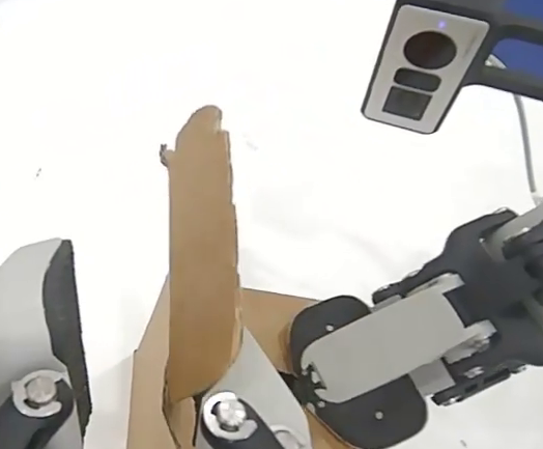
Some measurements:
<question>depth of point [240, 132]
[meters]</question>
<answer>~0.391 m</answer>
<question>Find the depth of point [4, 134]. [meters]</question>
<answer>~0.309 m</answer>
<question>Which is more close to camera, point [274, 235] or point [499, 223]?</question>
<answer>point [499, 223]</answer>
